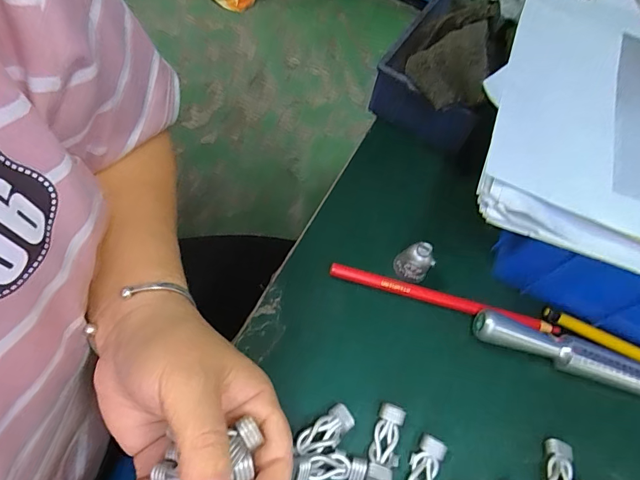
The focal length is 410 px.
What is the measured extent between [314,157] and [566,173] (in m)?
1.127

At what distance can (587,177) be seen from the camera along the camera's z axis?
0.239m

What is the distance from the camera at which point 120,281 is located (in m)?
0.227

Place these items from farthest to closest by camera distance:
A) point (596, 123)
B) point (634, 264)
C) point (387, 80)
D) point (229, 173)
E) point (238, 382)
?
point (229, 173), point (387, 80), point (596, 123), point (634, 264), point (238, 382)

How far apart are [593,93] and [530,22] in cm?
6.9

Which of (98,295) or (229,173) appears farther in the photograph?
(229,173)

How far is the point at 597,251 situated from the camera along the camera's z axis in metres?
0.228

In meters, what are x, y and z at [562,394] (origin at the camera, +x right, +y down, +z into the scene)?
(0.162, 0.103, 0.276)

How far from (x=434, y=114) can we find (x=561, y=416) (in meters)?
0.237

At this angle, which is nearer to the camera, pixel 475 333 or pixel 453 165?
pixel 475 333

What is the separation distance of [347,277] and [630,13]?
28.9cm

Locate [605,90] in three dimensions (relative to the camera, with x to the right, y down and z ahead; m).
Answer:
(0.183, -0.096, 0.265)

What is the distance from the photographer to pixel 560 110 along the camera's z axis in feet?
0.843

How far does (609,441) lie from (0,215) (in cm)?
35.7

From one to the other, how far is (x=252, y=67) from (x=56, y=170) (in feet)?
5.327

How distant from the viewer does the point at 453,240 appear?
0.324 m

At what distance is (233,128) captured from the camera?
1.409 metres

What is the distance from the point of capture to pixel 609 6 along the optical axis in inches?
12.45

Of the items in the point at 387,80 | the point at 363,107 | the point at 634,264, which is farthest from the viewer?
the point at 363,107

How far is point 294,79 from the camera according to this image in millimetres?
1608

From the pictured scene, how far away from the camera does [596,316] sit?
0.959 ft

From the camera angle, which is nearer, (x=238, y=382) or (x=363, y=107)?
(x=238, y=382)

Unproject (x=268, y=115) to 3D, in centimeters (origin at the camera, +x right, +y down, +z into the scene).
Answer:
(-18.1, -43.9, 145.9)
